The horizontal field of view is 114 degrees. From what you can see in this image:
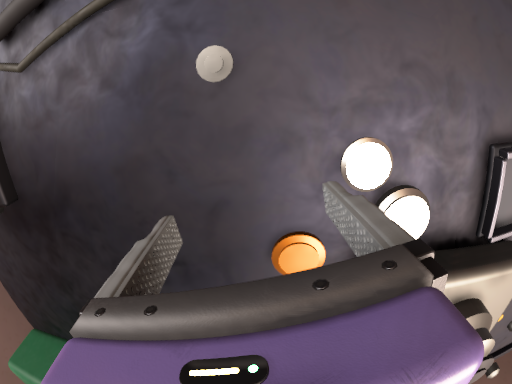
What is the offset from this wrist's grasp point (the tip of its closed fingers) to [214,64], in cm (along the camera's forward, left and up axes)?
(7.8, 4.2, 16.0)

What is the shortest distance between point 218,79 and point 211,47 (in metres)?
0.040

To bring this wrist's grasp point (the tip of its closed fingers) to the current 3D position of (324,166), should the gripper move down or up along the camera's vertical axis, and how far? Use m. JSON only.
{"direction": "up", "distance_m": 0.048}

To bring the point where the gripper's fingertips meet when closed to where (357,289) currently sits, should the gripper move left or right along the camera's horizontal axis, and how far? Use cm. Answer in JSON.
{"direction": "right", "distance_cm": 3.1}

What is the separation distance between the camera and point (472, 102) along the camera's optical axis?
0.248 meters

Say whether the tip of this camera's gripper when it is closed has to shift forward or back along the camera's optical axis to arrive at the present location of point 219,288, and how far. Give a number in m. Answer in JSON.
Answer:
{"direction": "back", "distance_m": 0.112}

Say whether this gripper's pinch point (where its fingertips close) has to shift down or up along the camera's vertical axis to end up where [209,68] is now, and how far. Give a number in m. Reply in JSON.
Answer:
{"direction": "up", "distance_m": 0.157}

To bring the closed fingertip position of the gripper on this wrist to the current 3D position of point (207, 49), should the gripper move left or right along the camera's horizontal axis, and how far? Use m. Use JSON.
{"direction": "left", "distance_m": 0.051}

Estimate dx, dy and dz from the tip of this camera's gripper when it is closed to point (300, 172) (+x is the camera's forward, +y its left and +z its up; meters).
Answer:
(0.125, -0.059, 0.040)

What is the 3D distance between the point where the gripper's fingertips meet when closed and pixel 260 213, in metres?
0.152

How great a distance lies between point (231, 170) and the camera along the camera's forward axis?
1.039 feet

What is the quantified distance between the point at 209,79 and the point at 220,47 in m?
0.040

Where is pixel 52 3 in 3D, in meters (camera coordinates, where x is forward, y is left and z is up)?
(0.231, 0.318, 0.295)

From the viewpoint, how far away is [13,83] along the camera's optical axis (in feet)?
0.930

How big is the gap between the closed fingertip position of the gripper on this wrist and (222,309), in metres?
0.122

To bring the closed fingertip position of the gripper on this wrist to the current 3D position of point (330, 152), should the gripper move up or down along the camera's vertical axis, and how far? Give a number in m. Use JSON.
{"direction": "up", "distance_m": 0.064}

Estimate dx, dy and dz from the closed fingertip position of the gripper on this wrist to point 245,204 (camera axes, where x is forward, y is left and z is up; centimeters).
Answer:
(14.8, 0.9, 0.0)

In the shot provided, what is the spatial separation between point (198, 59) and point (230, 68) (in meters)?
0.040

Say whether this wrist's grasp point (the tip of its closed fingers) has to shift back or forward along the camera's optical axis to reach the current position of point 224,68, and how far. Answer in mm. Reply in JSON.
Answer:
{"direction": "forward", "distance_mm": 82}

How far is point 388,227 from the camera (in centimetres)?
10.1
